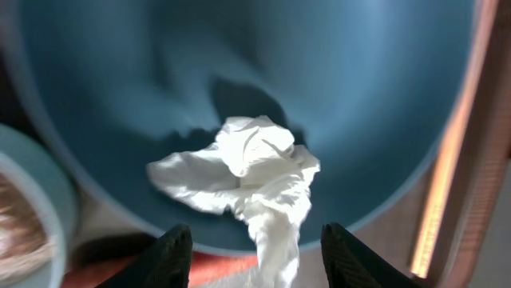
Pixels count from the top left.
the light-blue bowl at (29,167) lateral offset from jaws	95 mm left
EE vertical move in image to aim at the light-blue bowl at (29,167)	up
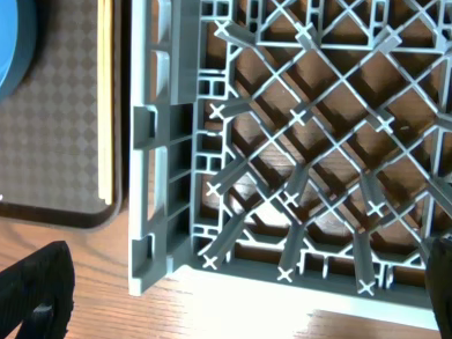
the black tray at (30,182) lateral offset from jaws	241 mm left
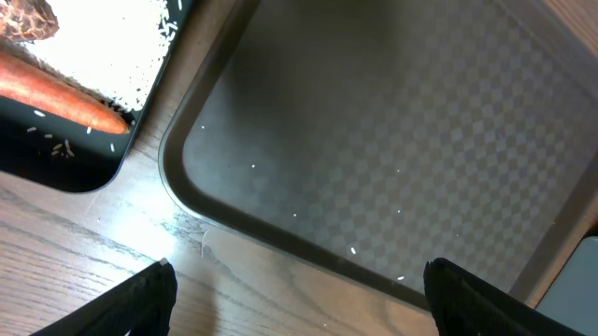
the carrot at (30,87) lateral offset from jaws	163 mm left
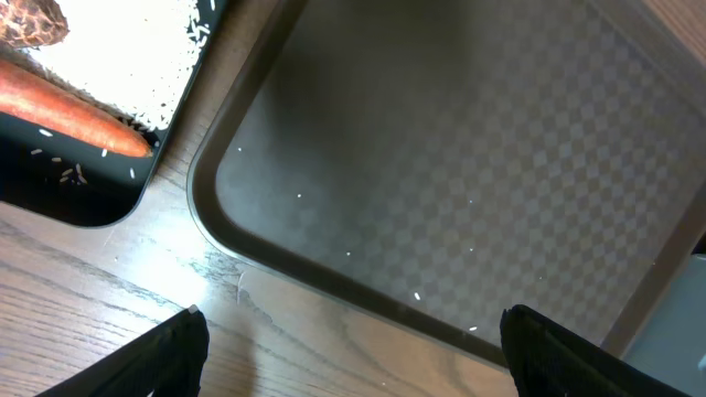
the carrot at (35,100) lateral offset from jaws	163 mm left
